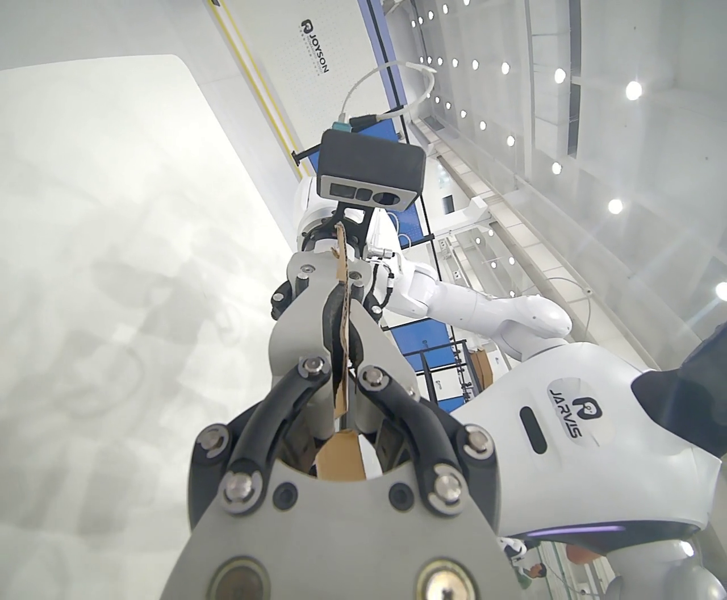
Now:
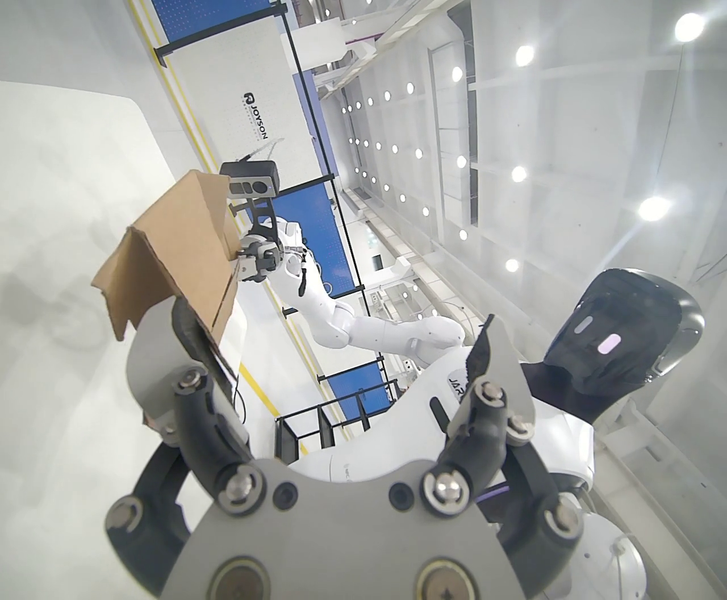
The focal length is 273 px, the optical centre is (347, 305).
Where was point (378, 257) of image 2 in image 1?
[449, 197]
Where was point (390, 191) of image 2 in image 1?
[467, 117]
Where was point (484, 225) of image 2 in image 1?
[585, 155]
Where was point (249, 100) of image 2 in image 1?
[307, 28]
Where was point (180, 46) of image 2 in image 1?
out of view
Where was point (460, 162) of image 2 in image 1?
[558, 77]
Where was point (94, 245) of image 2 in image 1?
[152, 249]
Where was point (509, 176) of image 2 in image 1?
[621, 93]
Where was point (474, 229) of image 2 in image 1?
[571, 160]
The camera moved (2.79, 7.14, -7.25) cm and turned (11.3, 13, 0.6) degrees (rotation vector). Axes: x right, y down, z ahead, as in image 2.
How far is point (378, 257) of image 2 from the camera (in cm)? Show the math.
Match in image 1: (449, 197)
Lens distortion: small
With the camera's turn undone = (449, 197) rotated by (-11.3, -13, -0.6) degrees = (379, 259)
Disparity in y = 259 − 257 = 2 px, too small to triangulate
Depth ≈ 611.2 cm
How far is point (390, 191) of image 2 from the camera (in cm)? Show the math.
Match in image 1: (467, 117)
Lens distortion: small
With the camera's turn undone = (467, 117) rotated by (-11.3, -13, -0.6) degrees = (389, 196)
Disparity in y = 196 − 191 = 5 px, too small to triangulate
Depth ≈ 653.2 cm
